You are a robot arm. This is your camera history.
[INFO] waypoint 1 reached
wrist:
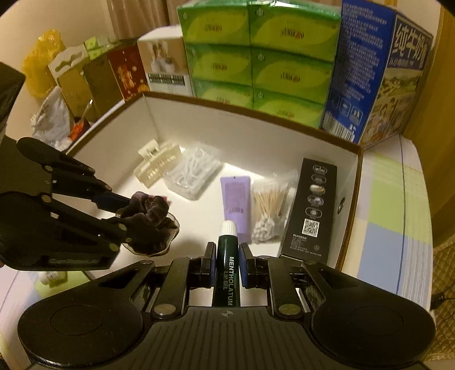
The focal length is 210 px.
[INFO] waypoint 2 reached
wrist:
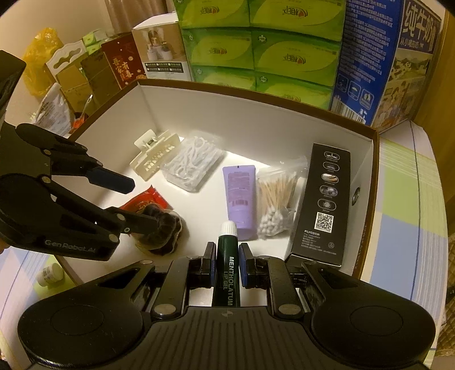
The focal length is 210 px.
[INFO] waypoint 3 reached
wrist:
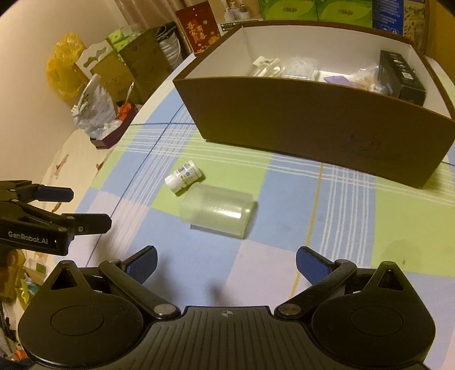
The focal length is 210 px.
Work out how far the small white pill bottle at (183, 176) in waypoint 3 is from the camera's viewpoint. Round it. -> 0.28 metres
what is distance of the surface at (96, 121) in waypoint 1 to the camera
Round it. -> 0.97 metres
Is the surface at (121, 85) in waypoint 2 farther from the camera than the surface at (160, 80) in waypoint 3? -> No
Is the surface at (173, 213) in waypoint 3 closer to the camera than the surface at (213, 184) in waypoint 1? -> Yes
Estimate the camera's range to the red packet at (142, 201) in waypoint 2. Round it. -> 0.27 metres
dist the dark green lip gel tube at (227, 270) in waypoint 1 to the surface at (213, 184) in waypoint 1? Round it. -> 0.22 metres
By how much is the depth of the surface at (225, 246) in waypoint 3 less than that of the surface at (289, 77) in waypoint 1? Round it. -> 0.06 metres
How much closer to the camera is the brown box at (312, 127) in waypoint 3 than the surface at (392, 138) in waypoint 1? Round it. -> 0.16 metres
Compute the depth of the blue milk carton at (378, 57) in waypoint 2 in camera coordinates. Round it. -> 0.18 metres
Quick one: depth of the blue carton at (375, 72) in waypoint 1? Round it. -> 0.21 metres
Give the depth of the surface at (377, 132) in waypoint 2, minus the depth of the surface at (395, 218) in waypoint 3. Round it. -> -0.03 metres
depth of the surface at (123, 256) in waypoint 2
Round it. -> 0.25 metres
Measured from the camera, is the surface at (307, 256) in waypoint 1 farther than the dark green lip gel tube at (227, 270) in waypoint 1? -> Yes
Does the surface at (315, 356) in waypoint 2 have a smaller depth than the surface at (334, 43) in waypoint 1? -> Yes
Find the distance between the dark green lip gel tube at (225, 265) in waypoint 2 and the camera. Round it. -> 0.12 metres
